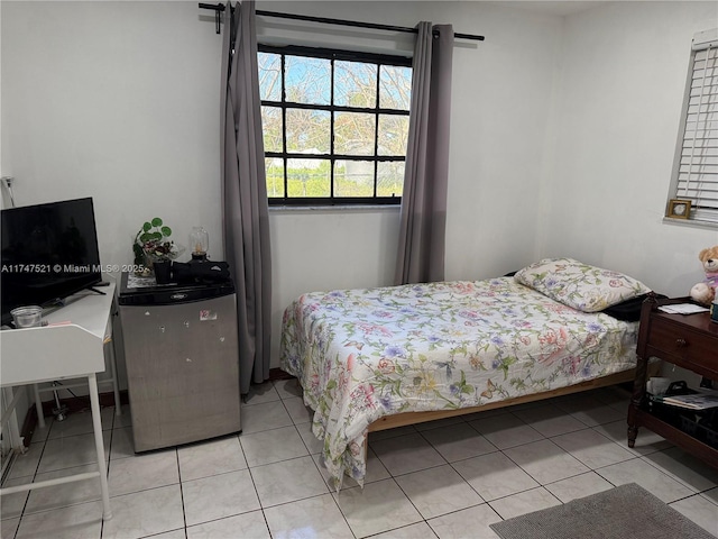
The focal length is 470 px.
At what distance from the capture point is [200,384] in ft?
7.89

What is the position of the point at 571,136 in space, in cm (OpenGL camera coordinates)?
(156, 98, -347)

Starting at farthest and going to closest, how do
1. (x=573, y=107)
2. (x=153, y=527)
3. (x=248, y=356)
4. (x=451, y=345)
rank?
(x=573, y=107) > (x=248, y=356) > (x=451, y=345) > (x=153, y=527)

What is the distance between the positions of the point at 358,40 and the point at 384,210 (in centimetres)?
108

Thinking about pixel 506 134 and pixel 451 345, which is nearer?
pixel 451 345

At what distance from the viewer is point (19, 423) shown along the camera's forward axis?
240cm

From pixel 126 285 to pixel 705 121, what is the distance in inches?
129

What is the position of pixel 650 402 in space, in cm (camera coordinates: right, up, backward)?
(152, -69, -246)

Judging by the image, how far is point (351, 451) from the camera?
80.0 inches

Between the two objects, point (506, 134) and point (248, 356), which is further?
point (506, 134)

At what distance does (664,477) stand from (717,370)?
0.63 meters

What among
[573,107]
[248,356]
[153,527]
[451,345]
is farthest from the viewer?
[573,107]

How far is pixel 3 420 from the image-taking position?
2.00m

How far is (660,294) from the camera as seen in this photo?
2869mm

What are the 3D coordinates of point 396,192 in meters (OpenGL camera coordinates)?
(0.27, 0.55, -3.38)

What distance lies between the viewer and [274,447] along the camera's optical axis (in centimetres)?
247

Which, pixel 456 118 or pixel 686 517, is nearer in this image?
pixel 686 517

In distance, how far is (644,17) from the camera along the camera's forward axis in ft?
9.52

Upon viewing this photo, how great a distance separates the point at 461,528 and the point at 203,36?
9.23 feet

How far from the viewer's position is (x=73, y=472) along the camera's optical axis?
7.30 feet

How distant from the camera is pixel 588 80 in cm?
331

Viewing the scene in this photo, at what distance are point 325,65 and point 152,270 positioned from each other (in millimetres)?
1656

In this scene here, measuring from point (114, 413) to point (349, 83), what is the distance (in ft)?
8.18
